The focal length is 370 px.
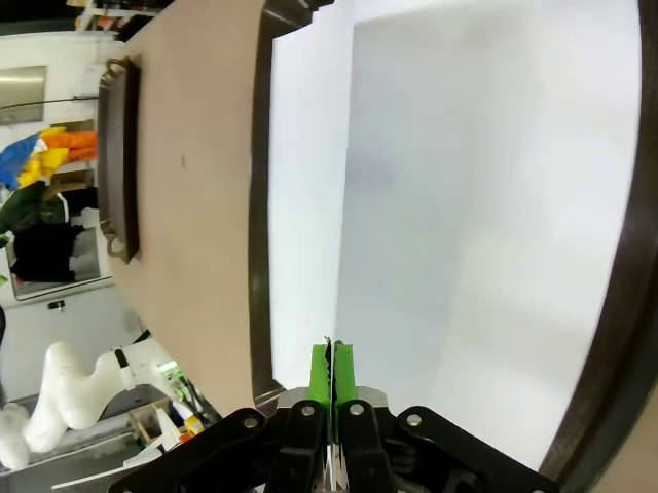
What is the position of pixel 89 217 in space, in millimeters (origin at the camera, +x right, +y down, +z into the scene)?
(-2624, -427, 3399)

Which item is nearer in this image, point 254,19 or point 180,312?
point 254,19

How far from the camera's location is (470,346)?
199 millimetres

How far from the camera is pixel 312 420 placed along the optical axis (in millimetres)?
96

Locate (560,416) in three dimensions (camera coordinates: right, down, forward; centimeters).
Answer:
(12.3, 8.6, 16.2)

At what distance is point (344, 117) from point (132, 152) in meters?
0.502

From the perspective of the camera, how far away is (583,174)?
0.455 feet

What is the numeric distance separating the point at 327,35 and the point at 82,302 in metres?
4.679

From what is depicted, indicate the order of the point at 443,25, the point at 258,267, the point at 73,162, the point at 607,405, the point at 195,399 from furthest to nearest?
the point at 73,162, the point at 195,399, the point at 258,267, the point at 443,25, the point at 607,405

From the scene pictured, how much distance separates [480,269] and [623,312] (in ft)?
0.261

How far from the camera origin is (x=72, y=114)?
3.067 m

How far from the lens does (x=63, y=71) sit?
2829 millimetres

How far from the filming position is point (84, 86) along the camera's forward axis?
2936 mm

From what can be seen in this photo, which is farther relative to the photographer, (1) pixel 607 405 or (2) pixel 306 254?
(2) pixel 306 254

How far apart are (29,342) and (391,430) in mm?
4902

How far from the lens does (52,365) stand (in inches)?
28.60

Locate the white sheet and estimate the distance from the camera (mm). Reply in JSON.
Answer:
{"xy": [464, 205], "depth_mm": 187}

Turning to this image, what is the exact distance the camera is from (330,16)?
0.728 ft
